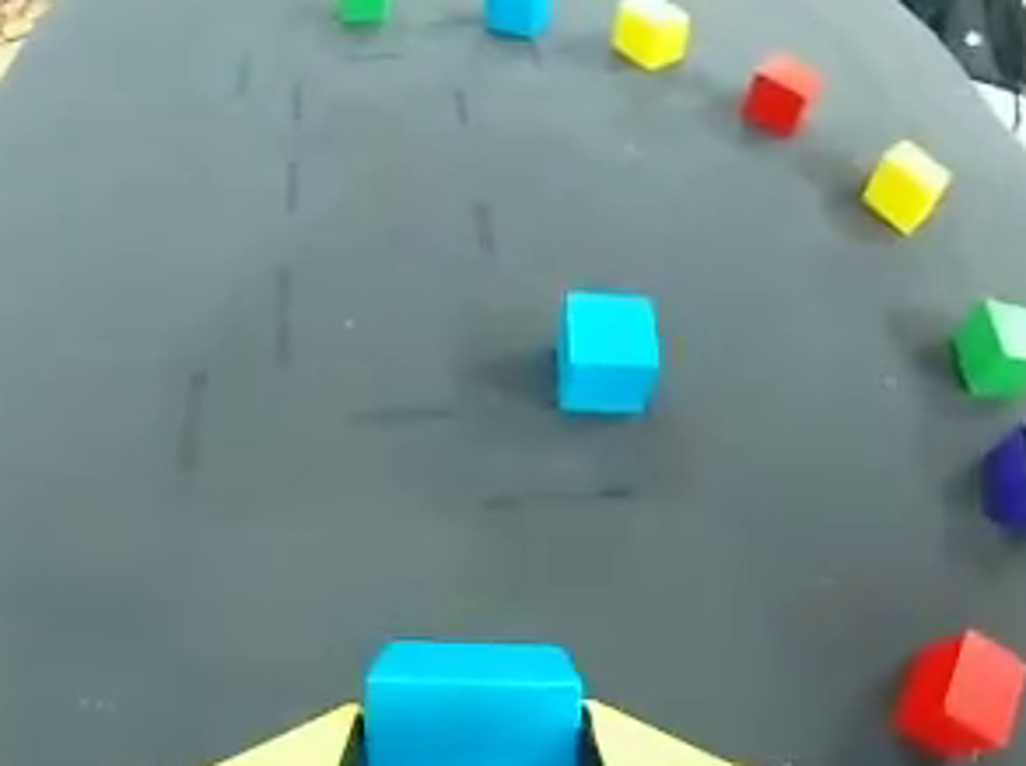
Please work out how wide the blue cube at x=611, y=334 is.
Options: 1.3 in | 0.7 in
1.3 in
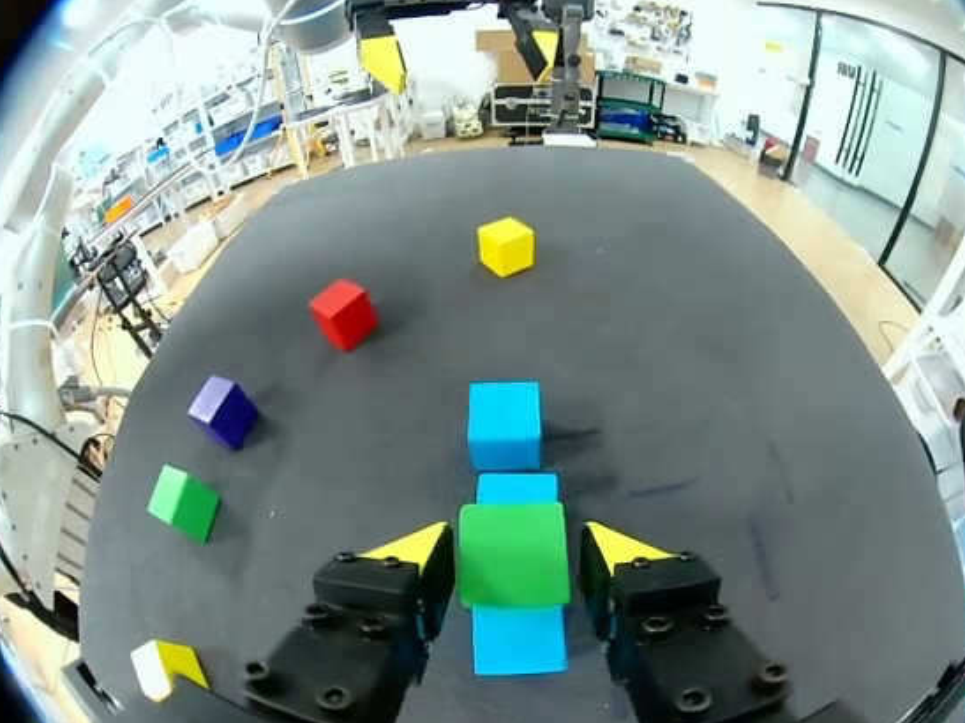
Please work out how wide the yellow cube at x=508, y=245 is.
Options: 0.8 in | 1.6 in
1.6 in
